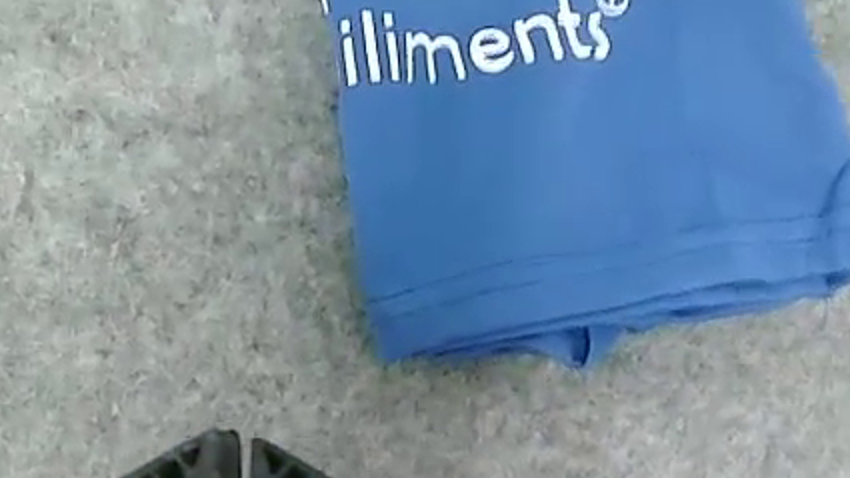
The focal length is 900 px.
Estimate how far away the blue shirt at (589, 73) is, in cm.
26.7
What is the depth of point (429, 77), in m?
0.25
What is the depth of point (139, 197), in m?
0.26
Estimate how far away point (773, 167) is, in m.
0.25
